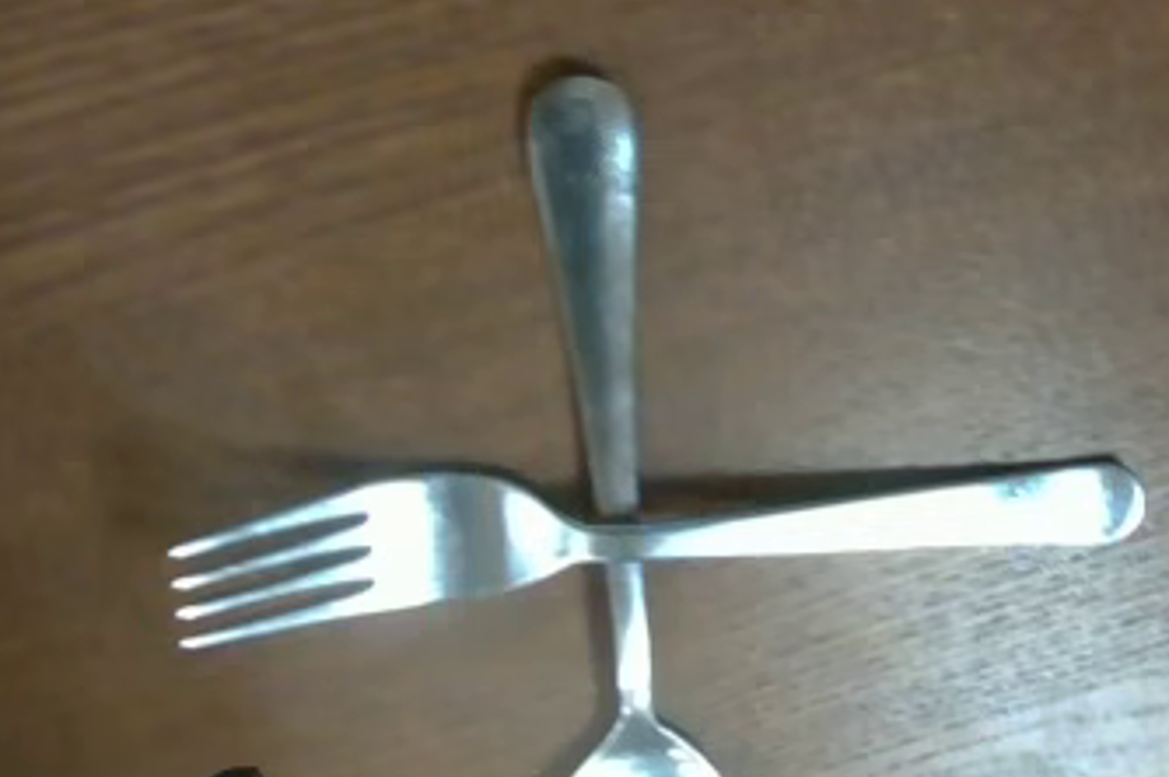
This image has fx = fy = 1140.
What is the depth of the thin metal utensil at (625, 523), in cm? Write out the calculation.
Physical size ≈ 18.9 cm
Opposite edges: (179, 575), (1121, 467)
Apparent size = √((1121 - 179)² + (575 - 467)²) = 948 px
Depth = focal length × physical size / apparent size = 1140 × 18.9 / 948 = 22.7 cm
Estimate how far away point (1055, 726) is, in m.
0.266
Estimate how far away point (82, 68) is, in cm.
17.6
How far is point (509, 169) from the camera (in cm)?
19.6
